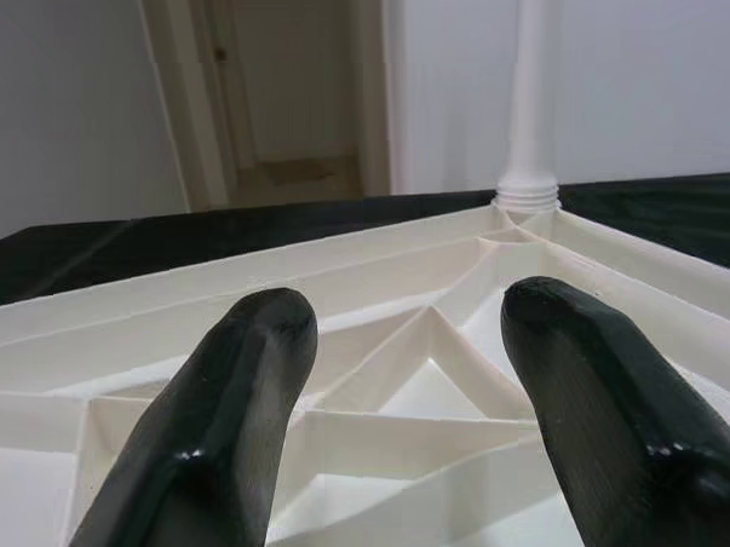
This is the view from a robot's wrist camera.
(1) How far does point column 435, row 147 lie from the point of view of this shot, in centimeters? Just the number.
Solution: 65.4
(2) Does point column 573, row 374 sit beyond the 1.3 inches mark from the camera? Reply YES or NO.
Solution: YES.
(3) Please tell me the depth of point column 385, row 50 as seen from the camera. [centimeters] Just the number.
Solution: 67.2
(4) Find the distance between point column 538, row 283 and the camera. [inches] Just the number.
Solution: 3.8
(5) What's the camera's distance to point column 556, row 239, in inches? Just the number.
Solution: 13.6
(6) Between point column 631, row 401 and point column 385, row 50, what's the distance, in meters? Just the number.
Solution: 0.687
